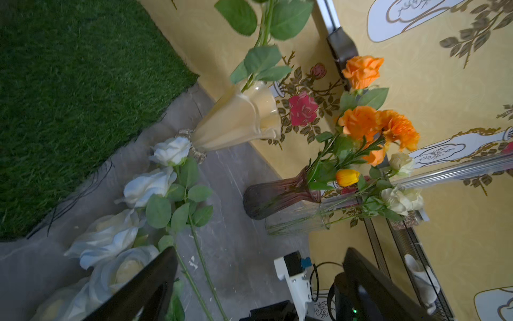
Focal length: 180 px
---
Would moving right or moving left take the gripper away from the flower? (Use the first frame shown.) left
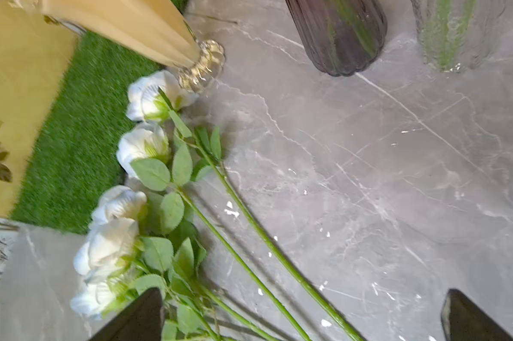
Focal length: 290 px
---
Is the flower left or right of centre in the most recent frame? left
